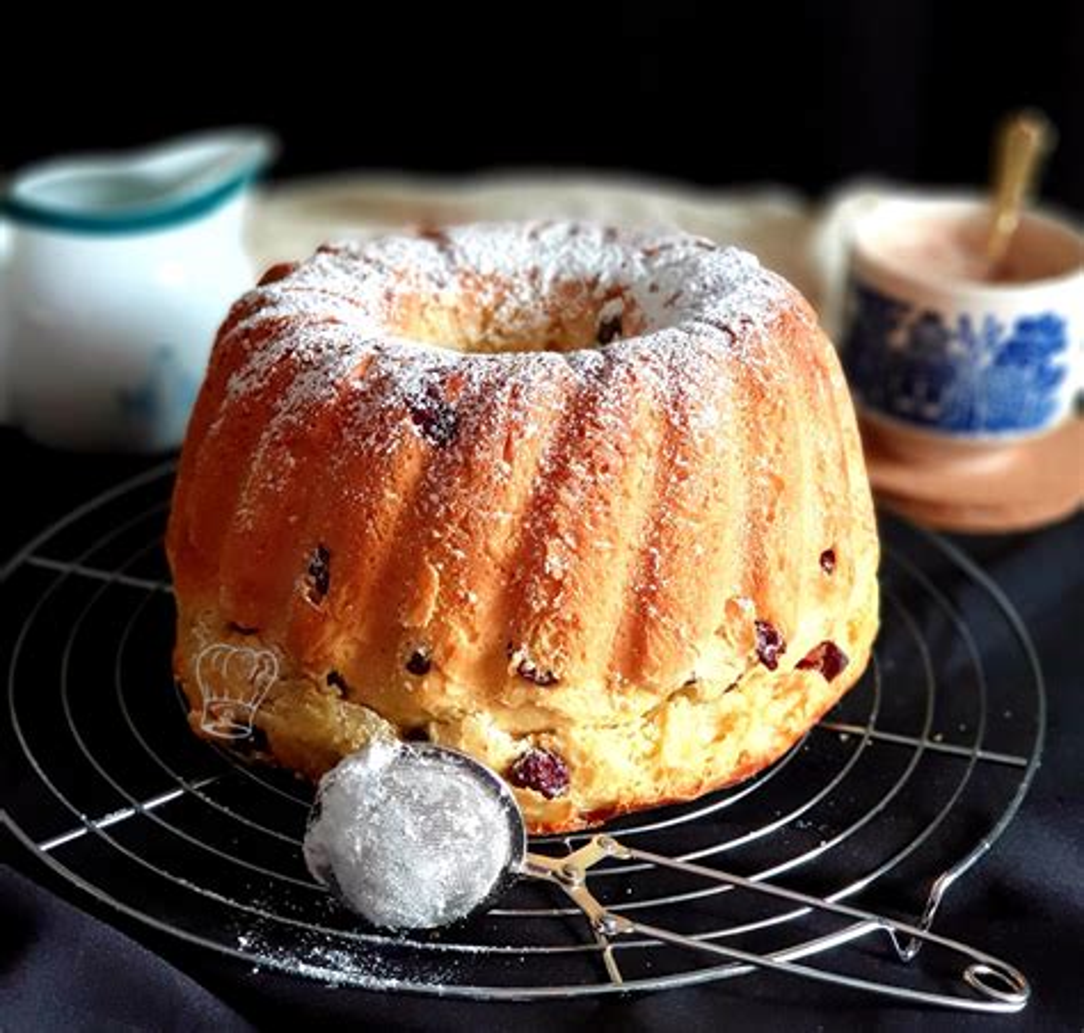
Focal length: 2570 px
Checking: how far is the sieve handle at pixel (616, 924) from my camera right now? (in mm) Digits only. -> 662
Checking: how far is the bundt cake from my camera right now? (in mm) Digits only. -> 671
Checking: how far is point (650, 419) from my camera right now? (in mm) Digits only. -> 681
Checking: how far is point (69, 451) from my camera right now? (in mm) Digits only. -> 907
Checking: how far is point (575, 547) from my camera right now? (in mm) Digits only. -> 667
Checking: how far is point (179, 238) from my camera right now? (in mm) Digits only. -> 905
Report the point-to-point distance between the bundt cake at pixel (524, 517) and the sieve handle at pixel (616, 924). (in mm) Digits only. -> 108
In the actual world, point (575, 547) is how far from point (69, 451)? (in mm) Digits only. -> 299
